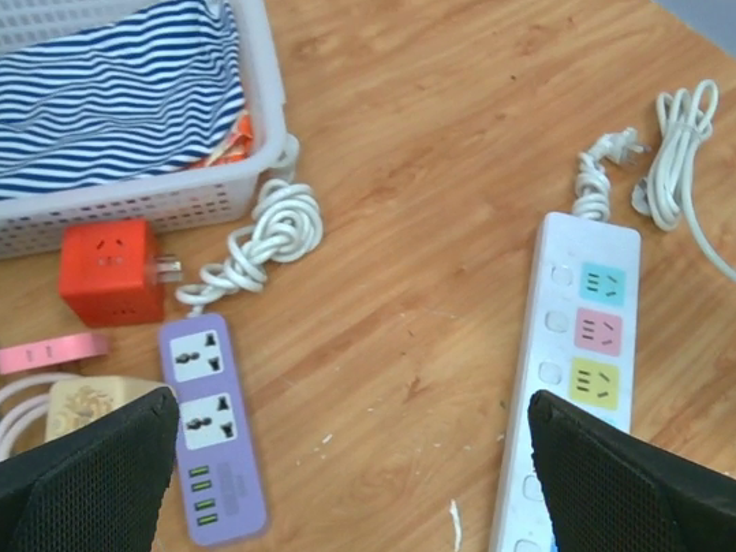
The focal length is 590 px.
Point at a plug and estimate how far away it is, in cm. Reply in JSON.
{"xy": [115, 268], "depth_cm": 41.1}
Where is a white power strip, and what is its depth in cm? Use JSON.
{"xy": [578, 354], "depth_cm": 42.5}
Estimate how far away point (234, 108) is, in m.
0.46
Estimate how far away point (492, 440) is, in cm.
42.7
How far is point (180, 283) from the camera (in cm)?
47.4
